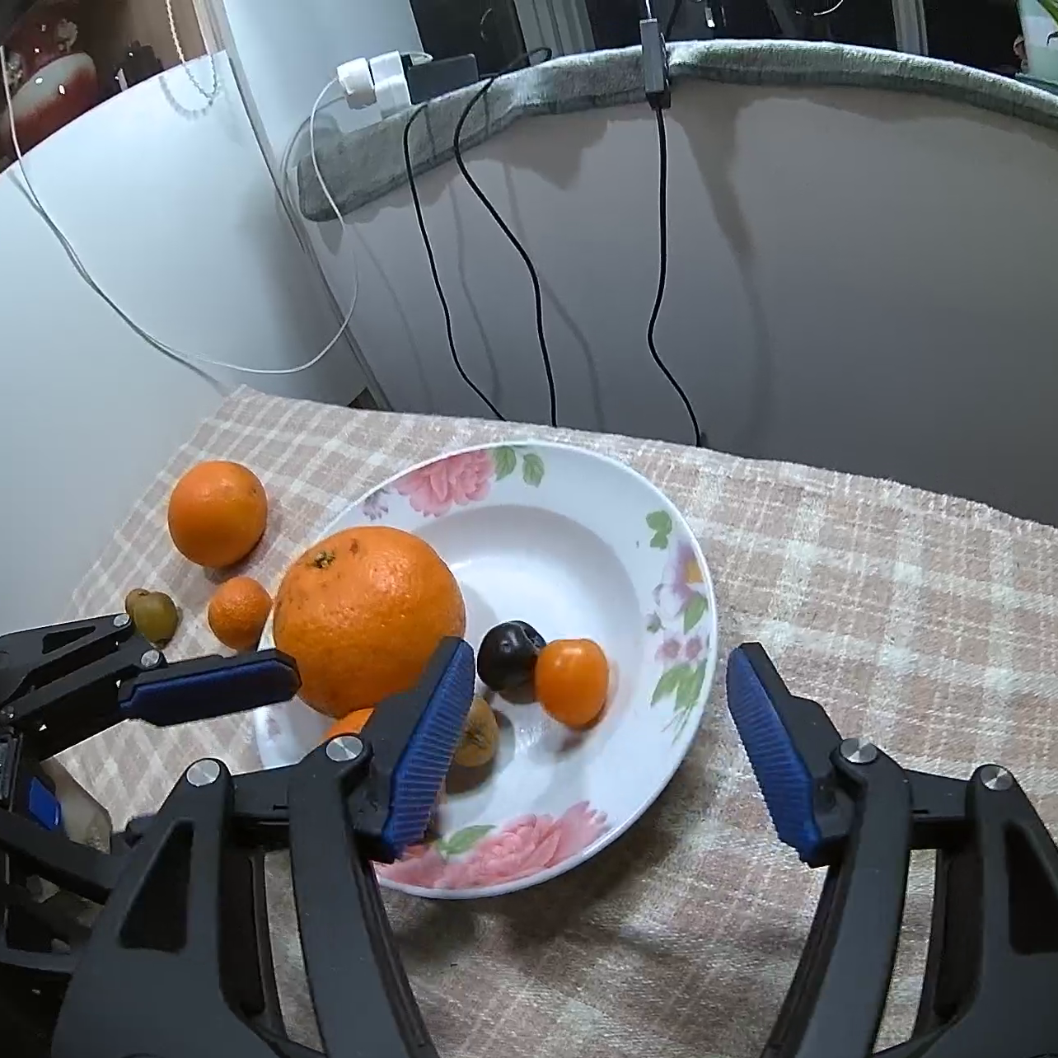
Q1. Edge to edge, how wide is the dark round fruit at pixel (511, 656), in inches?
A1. ~0.8 inches

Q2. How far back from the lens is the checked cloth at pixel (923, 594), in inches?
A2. ~6.6 inches

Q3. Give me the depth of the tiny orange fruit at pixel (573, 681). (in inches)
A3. ~6.0 inches

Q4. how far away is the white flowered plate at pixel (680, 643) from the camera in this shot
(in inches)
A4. ~5.9 inches

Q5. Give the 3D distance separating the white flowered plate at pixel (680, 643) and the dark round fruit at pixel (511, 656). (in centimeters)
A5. ~5.6 centimeters

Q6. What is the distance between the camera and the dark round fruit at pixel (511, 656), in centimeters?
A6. ~16.3 centimeters

